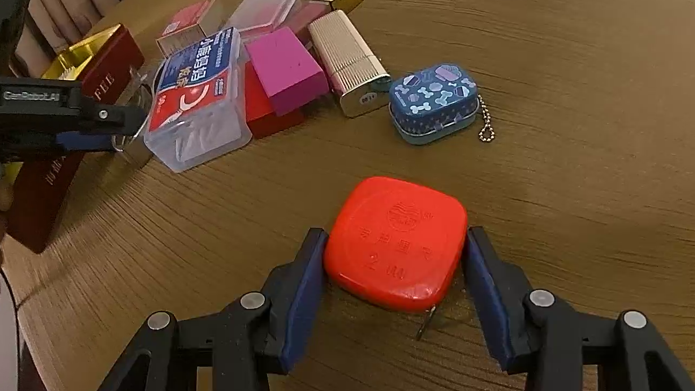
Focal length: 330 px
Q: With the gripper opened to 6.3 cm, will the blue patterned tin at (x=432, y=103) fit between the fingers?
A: yes
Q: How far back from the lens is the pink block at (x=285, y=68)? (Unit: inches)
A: 6.2 in, roughly.
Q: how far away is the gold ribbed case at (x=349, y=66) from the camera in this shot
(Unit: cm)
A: Its depth is about 16.4 cm.
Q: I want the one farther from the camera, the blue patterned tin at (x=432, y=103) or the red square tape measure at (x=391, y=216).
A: The blue patterned tin is the more distant one.
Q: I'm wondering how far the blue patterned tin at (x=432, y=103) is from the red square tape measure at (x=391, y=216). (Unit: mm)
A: It comes to 51 mm.
